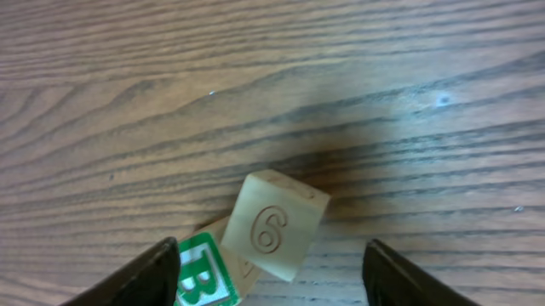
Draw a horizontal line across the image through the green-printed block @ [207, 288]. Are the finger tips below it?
No
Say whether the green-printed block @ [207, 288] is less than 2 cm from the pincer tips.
No
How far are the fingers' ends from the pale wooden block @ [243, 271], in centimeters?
2.3
